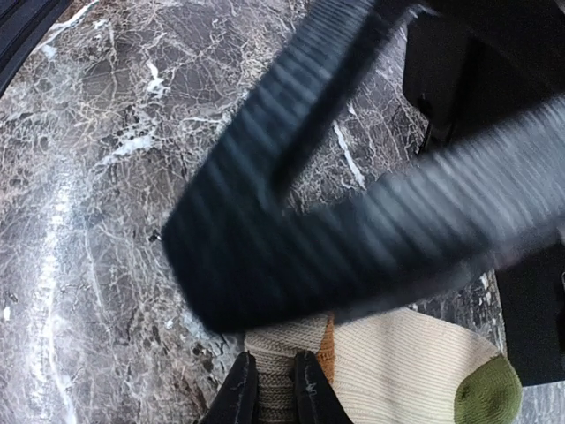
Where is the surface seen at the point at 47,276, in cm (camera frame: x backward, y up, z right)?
(-8.8, -2.3, -8.4)

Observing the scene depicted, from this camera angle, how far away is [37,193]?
9.8 centimetres

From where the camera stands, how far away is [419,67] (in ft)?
0.258

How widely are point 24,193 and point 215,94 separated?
0.368 feet

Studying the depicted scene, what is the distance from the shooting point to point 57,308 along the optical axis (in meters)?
0.086

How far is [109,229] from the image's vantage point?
0.107 metres

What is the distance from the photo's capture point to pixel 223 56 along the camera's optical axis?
0.177 meters

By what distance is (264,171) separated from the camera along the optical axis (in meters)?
0.034

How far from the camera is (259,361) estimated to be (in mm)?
85

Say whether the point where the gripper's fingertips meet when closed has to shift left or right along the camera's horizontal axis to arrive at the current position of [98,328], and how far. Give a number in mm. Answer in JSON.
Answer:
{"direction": "left", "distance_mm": 63}

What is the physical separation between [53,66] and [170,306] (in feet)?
0.473

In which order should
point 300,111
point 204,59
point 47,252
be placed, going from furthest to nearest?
point 204,59 → point 47,252 → point 300,111

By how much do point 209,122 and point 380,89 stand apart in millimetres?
171

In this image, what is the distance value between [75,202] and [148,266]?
0.134ft

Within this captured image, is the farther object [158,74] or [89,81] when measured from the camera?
[158,74]

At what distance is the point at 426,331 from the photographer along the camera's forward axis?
147mm

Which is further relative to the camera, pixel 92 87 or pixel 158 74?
pixel 158 74

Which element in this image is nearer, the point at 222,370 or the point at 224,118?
the point at 222,370

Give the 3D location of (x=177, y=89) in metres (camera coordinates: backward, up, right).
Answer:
(-0.150, 0.067, -0.053)

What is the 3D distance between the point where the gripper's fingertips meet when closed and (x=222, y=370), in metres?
0.023

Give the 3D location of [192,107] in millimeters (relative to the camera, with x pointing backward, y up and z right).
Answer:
(-149, 55, -43)

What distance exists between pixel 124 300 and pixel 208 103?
109 mm

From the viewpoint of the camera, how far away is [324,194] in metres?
0.159

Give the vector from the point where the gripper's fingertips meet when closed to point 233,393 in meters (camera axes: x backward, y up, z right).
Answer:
(0.025, 0.005, -0.011)

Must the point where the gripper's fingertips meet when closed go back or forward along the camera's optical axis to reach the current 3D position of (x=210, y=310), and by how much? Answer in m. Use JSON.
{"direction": "back", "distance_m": 0.061}

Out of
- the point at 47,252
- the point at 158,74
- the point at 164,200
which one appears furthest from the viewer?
the point at 158,74
